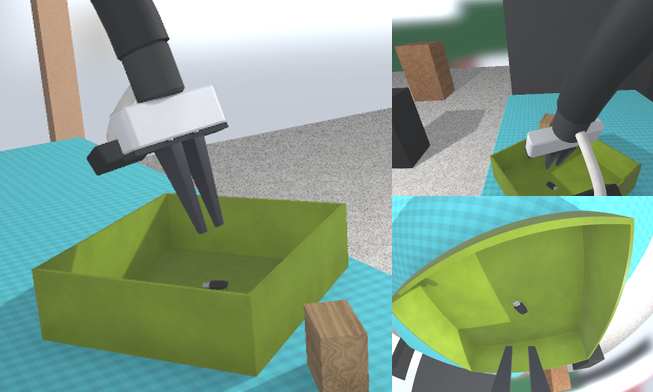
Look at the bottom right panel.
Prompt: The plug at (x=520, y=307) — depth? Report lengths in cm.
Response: roughly 15.2 centimeters

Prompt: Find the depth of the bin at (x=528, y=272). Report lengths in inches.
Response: roughly 5.0 inches

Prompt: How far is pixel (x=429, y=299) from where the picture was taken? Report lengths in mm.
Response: roughly 146 millimeters

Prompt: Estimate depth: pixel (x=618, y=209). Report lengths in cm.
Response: roughly 7.5 centimeters

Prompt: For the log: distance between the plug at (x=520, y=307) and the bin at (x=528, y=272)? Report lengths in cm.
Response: roughly 4.9 centimeters

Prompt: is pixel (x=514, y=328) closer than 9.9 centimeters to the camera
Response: nope

